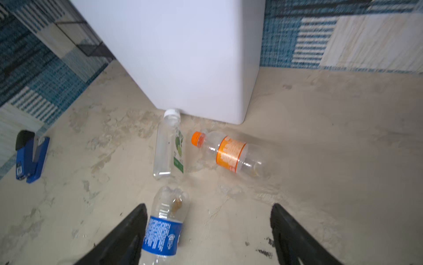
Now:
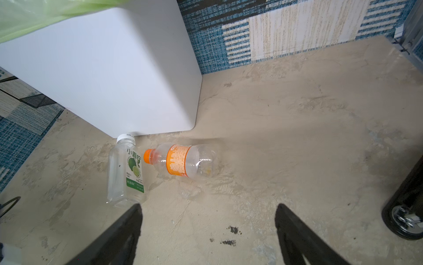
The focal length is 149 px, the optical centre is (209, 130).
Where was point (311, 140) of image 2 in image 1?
[379, 180]
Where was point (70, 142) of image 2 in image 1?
[113, 99]
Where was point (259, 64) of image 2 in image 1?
[329, 72]
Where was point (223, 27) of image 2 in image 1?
[303, 20]
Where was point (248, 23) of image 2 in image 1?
[335, 22]
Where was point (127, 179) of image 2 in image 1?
[174, 158]
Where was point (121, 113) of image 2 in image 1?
[177, 89]
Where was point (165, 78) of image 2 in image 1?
[242, 69]
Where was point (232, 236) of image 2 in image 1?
[269, 248]
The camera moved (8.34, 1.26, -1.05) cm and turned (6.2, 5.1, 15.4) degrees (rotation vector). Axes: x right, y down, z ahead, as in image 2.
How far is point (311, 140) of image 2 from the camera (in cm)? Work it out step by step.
In image 1: (379, 180)
Lens distortion: small
With the camera's turn undone = (379, 180) rotated by (-6.2, -5.1, -15.4) degrees = (363, 150)
Disparity in x = 363 − 311 = 52 px
Pixels from centre = 363 − 209 = 154 px
Depth = (focal length × move right − pixels from centre × move ahead) ÷ disparity = (149 × 8.34 − 154 × (-1.05)) ÷ 52 = (1242.66 − (-161.7)) ÷ 52 = 1404.36 ÷ 52 = 27.0 cm
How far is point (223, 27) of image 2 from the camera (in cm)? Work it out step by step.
In image 1: (303, 20)
Lens distortion: small, but non-square pixels can throw off triangulation
Estimated depth ≈ 39.6 cm
